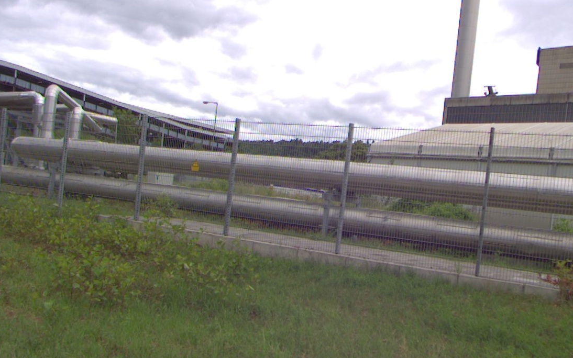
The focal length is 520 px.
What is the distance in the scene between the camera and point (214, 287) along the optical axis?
20.8ft

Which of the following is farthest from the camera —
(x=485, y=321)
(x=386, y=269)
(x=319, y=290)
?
(x=386, y=269)

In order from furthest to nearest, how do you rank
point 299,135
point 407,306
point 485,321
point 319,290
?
point 299,135 > point 319,290 > point 407,306 > point 485,321

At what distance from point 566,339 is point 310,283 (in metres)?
3.68

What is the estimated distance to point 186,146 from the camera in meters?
11.3

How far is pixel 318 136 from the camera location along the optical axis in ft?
31.6

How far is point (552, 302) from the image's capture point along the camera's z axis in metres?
6.99

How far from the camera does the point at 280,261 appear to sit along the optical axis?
9.00 m

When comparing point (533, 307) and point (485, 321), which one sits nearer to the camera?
point (485, 321)

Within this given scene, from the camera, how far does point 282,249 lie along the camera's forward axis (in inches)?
381

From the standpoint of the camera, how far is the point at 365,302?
22.6 feet

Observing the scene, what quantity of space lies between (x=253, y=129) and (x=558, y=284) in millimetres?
6161

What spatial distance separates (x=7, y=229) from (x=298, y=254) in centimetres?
554

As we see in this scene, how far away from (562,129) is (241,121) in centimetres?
2882

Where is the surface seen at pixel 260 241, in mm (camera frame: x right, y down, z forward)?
(-502, 1199, 10465)

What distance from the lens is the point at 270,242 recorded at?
10384 mm

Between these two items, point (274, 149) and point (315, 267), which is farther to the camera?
point (274, 149)

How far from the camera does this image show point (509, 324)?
578 cm

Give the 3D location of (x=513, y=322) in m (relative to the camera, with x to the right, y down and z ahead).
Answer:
(2.56, 1.56, 5.50)

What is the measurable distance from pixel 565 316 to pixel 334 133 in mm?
4746

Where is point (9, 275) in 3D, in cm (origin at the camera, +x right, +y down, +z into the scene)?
(-335, 114, 671)

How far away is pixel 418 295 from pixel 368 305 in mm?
940

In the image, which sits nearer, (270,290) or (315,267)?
(270,290)
